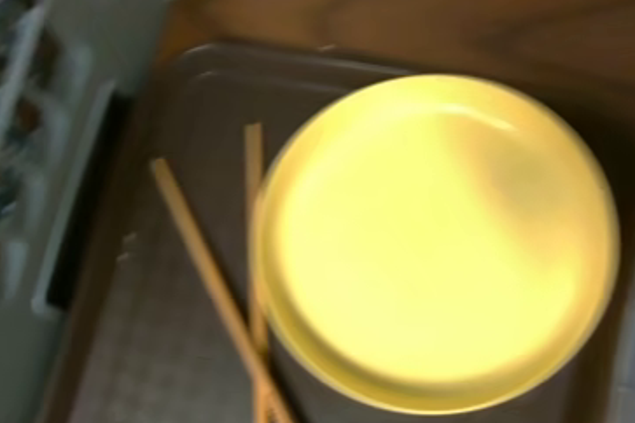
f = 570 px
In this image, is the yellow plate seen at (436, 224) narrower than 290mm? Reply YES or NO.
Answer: YES
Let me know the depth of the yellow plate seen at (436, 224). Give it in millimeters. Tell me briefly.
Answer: The yellow plate seen at (436, 224) lies at roughly 321mm from the camera.
